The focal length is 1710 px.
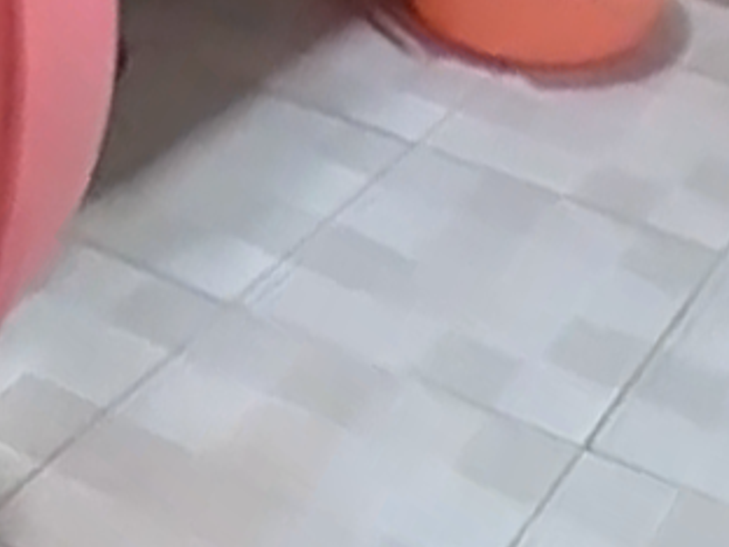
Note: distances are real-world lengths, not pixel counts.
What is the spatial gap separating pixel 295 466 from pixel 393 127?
61.8cm

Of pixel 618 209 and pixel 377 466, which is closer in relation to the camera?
pixel 377 466

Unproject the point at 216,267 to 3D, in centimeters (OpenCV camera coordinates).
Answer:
(-12.0, -0.5, 140.3)

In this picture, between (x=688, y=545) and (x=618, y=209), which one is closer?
(x=688, y=545)

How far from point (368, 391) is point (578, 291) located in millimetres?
221

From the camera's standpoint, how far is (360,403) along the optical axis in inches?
49.85

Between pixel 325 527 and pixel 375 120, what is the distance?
67.4 centimetres

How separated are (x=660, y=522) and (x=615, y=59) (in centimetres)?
72.3

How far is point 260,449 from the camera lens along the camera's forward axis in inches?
47.75

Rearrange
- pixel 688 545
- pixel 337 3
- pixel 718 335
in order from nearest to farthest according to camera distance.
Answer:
pixel 688 545, pixel 718 335, pixel 337 3

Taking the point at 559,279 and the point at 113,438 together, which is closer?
the point at 113,438

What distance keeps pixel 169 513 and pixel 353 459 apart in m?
0.14

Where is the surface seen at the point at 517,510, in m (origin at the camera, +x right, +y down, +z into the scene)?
(0.104, 0.161, 1.165)

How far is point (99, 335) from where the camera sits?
1.31 metres

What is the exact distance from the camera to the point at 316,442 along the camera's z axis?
1228 millimetres

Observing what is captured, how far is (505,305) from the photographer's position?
4.535 feet

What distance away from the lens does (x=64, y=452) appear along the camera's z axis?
1.18 m

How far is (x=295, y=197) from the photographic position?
1512 mm

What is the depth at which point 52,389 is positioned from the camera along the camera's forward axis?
4.048 ft

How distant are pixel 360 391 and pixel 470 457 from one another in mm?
117

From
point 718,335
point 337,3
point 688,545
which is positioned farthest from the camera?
point 337,3

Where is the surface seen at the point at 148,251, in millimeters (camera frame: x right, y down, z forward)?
(-176, -18, 1410)

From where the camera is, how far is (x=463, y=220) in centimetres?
146.8
